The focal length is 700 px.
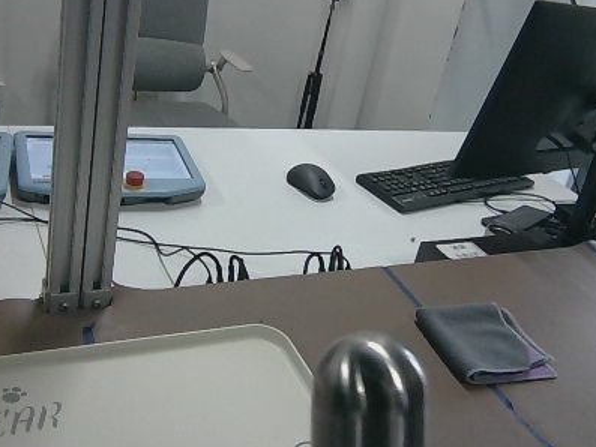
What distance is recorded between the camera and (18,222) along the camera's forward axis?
1055 mm

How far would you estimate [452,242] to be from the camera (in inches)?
44.55

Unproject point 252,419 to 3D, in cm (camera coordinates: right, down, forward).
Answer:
(-4.1, 17.9, 64.8)

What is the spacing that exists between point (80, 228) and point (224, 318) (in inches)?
7.29

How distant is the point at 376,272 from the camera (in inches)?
36.53

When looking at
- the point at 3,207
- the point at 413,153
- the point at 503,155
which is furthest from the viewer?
the point at 413,153

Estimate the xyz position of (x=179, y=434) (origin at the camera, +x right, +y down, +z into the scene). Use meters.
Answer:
(-0.103, 0.183, 0.616)

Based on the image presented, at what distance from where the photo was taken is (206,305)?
788 mm

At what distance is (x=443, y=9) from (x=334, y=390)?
8.248 feet

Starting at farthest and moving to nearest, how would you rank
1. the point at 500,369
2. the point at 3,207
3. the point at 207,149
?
the point at 207,149 > the point at 3,207 > the point at 500,369

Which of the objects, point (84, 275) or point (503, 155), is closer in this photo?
point (84, 275)

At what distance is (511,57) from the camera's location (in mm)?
1048

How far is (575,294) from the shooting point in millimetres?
987

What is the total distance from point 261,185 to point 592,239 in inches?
25.14

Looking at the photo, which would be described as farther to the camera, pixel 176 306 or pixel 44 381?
pixel 176 306

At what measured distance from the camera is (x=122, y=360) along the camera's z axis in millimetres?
681

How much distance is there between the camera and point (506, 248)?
1170 mm

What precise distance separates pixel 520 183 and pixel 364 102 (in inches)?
54.25

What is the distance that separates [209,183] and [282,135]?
0.342 meters

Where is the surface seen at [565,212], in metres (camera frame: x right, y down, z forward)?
(0.533, -0.022, 1.377)

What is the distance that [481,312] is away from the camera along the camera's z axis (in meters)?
0.862

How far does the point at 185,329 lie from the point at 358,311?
0.697ft

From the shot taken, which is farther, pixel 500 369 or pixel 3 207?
pixel 3 207
